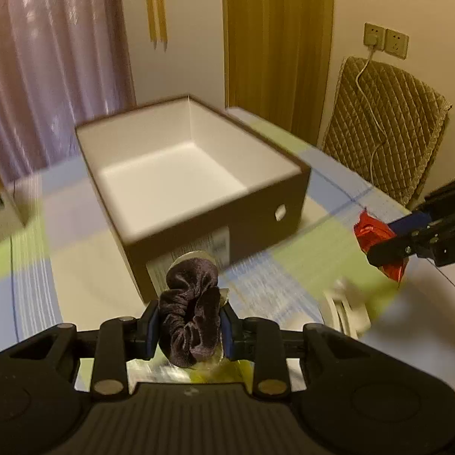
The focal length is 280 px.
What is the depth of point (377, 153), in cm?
75.2
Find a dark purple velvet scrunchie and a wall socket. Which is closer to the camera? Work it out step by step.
Dark purple velvet scrunchie: pixel (188, 307), depth ≈ 13.7 cm
Wall socket: pixel (374, 36), depth ≈ 58.1 cm
Comparison: 13.7 < 58.1
Closer to the camera: dark purple velvet scrunchie
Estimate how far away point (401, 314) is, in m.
0.28
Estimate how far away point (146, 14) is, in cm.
80.8
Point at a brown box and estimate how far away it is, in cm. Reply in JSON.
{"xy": [184, 178], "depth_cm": 50.0}
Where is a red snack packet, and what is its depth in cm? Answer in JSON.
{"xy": [372, 231], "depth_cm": 18.8}
